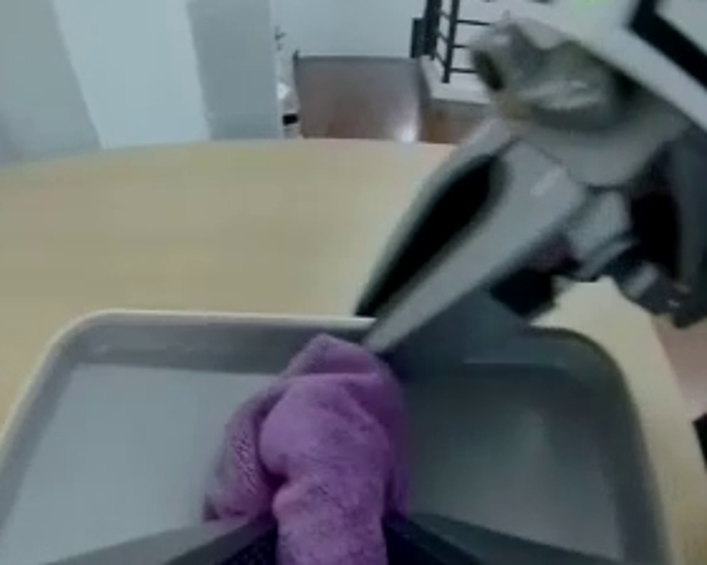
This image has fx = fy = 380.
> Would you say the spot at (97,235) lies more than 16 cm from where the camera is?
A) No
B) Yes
B) Yes
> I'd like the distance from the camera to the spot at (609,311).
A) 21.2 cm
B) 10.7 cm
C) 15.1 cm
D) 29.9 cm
A) 21.2 cm
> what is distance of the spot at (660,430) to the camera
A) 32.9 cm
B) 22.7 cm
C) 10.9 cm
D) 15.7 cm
D) 15.7 cm
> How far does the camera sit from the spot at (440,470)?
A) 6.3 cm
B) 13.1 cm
B) 13.1 cm
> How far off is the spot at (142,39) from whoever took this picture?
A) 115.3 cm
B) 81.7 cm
B) 81.7 cm
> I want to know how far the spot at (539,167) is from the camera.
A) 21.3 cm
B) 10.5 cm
B) 10.5 cm
